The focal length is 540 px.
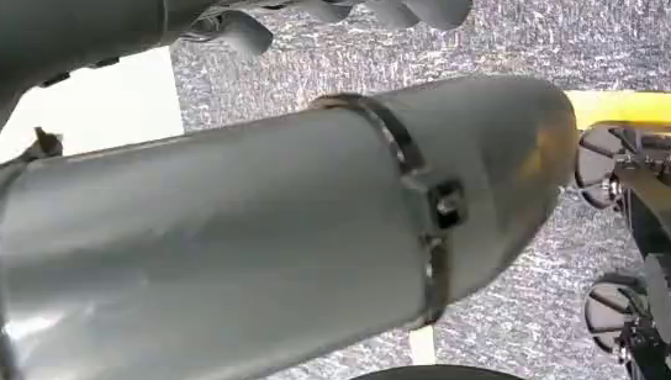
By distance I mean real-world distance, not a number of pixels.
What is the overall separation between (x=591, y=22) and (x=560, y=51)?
0.04 meters

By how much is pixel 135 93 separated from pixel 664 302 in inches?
36.60

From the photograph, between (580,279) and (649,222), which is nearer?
(649,222)

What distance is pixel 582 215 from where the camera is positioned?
0.58 m

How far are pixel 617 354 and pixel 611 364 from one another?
0.187 feet

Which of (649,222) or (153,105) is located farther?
(153,105)

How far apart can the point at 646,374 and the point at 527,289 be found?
18.3 cm

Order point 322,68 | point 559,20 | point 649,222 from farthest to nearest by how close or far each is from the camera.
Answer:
point 322,68 → point 559,20 → point 649,222

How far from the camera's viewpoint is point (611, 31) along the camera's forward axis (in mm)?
502

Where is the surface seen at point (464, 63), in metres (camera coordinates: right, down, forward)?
(0.148, -0.146, 0.611)

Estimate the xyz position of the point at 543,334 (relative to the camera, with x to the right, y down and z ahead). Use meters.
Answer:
(0.251, 0.174, 0.663)

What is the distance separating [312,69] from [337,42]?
0.206ft

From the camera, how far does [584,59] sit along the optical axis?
1.724 ft

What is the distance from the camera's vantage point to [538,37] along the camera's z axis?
54.7 centimetres

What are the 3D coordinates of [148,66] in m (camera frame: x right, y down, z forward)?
(-0.354, -0.235, 0.994)

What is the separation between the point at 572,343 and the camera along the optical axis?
2.099 ft

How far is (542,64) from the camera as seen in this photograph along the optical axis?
0.55 meters

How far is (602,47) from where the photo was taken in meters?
0.51

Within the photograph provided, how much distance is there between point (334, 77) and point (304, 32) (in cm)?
8.3

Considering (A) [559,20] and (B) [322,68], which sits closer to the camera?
(A) [559,20]

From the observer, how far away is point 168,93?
3.341 ft

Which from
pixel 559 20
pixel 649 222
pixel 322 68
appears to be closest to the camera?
pixel 649 222

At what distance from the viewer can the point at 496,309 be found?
697 millimetres
